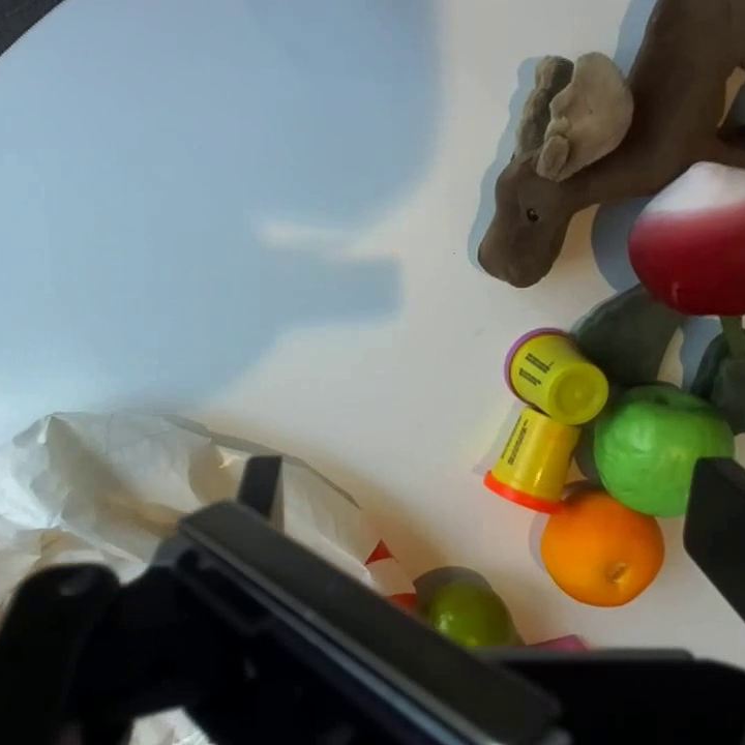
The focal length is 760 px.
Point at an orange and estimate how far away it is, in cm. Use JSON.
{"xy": [602, 541], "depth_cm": 46.5}
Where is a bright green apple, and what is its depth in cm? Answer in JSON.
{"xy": [661, 430], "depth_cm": 43.2}
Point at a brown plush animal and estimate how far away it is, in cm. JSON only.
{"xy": [712, 37], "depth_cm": 37.1}
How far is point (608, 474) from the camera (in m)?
0.451
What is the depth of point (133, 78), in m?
0.411
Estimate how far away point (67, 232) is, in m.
0.433
